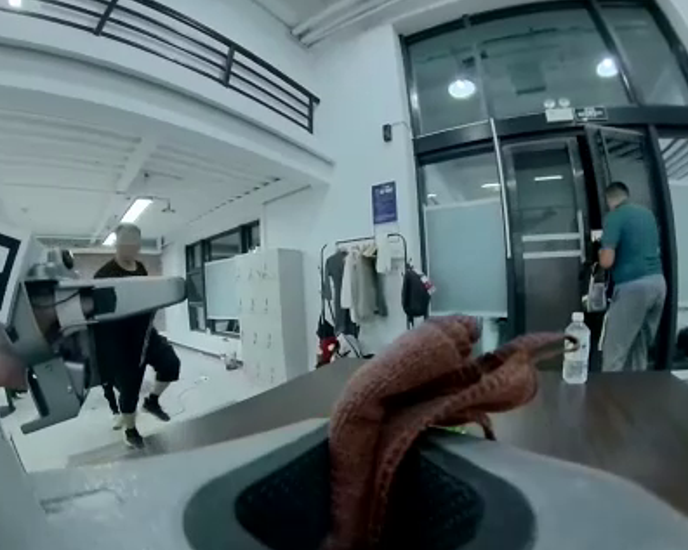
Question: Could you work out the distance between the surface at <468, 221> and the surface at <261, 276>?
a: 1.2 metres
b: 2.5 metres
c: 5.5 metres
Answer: b

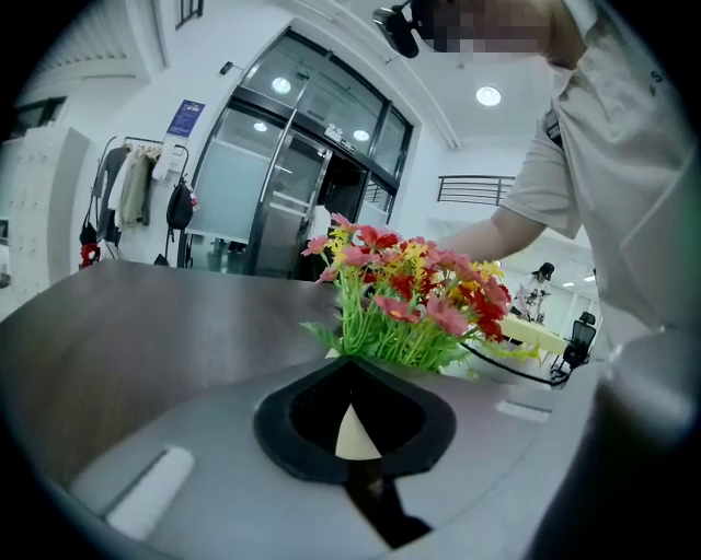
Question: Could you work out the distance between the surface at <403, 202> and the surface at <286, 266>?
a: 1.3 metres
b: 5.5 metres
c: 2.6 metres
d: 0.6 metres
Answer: c

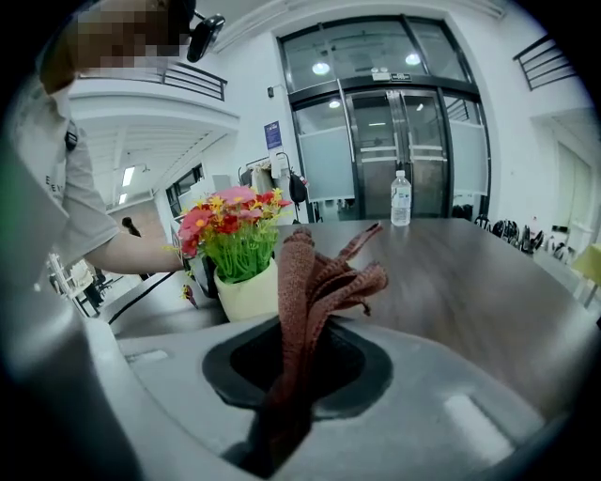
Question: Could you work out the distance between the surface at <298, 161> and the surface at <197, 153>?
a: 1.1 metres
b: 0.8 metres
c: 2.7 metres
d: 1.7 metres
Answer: c

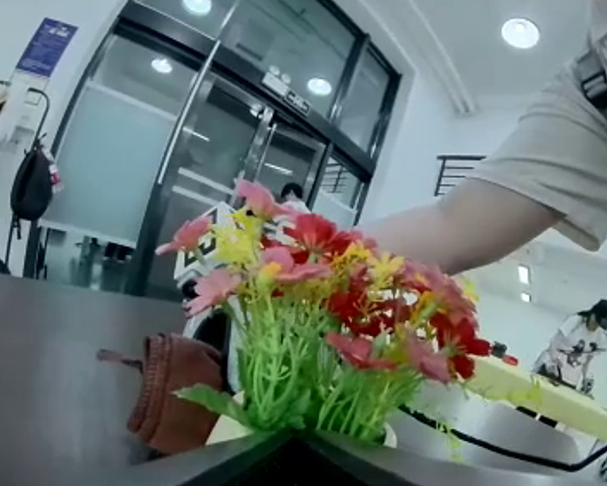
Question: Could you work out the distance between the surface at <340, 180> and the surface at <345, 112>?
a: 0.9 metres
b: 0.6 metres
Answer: a

